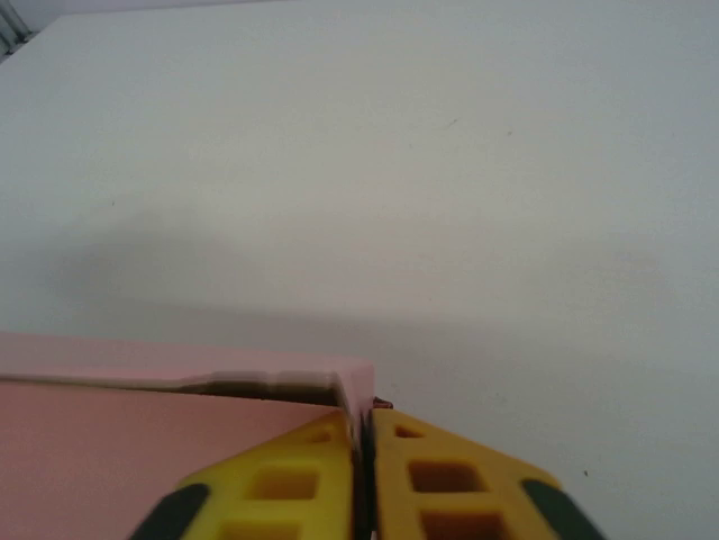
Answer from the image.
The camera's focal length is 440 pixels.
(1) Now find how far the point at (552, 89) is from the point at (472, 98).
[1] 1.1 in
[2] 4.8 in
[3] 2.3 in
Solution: [3]
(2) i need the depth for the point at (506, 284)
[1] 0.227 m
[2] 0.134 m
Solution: [1]
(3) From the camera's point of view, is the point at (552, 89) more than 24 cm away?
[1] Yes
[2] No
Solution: [1]
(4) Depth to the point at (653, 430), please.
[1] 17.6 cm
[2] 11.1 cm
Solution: [1]
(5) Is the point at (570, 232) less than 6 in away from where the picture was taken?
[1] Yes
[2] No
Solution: [2]
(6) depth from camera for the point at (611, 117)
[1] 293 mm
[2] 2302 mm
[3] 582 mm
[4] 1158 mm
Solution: [1]
